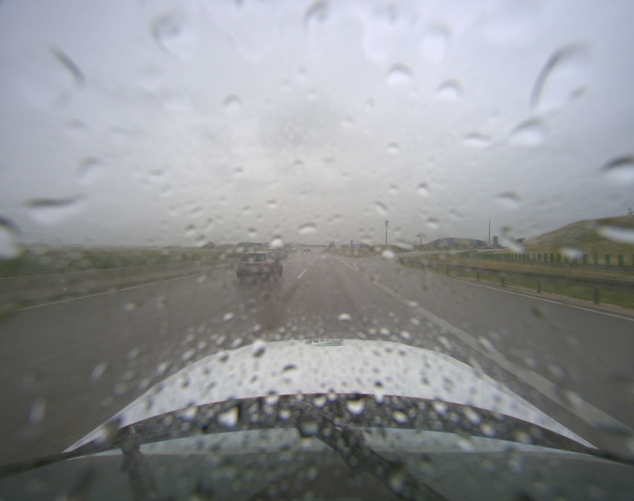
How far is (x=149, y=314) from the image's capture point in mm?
5857

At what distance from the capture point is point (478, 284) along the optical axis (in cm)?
1048

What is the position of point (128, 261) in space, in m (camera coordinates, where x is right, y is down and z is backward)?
(-10.17, 0.63, -12.49)

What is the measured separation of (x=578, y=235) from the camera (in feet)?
185

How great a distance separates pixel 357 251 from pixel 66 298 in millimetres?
47008

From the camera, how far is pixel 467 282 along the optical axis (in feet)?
37.0

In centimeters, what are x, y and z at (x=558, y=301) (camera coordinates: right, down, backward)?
(691, 151, -693)

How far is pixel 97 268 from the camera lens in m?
10.9

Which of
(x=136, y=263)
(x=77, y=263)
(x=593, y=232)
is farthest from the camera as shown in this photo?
(x=593, y=232)

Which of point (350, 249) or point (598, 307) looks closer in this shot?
point (598, 307)

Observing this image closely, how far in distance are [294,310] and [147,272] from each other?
37.6ft

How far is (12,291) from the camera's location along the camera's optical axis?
7.40 metres

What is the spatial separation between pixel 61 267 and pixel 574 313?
16.6 meters

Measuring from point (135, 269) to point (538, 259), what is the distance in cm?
2732

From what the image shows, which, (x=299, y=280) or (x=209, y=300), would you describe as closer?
(x=209, y=300)

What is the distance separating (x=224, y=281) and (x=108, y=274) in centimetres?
575

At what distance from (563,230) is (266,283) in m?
97.9

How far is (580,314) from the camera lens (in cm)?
541

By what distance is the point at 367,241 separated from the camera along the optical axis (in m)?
58.0

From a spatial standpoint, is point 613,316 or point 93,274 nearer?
point 613,316

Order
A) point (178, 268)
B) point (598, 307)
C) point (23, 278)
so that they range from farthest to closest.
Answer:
1. point (178, 268)
2. point (23, 278)
3. point (598, 307)

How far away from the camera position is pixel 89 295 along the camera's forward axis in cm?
857

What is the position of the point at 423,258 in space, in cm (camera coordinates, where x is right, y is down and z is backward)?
(1825, 160, -4231)
